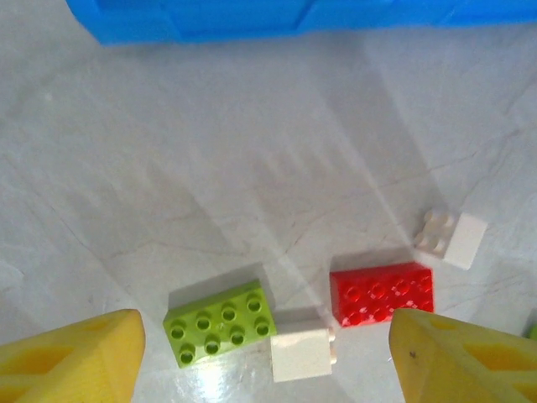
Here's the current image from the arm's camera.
Prompt: If a laser pointer's dot moved from the green brick at (222, 322) to the red lego at (366, 294) on a screen displaying this picture, would it travel right or left?
Response: Right.

Prompt: In standard pixel coordinates, does the red lego at (366, 294) have a larger x-coordinate than the green brick at (222, 322)?
Response: Yes.

